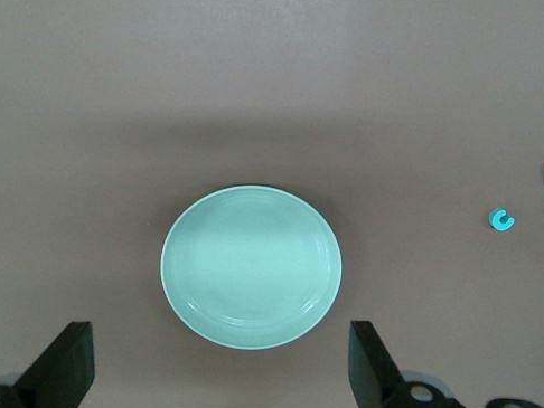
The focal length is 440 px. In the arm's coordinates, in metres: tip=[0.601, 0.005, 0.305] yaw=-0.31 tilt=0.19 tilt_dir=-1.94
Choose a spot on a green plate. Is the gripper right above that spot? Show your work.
Green plate: at (252, 256)
Spot straight below the gripper: (243, 144)
Error right in the image ≈ 0.008 m
Error up in the image ≈ -0.129 m
Image right, in the arm's axes = (cos(yaw), sin(yaw)) = (cos(-0.31), sin(-0.31)) = (0.952, -0.305)
Image up, in the arm's axes = (-sin(yaw), cos(yaw)) = (0.305, 0.952)
Move = error right × image right + error up × image up = 0.008 × (0.952, -0.305) + (-0.129) × (0.305, 0.952) = (-0.032, -0.125) m
Target = tip + move = (0.601, 0.005) + (-0.032, -0.125) = (0.569, -0.120) m
Distance to move = √((-0.032)² + (-0.125)²) = 0.129 m
Lined up (within 0.02 m)? 0.129 ≥ 0.02, so no
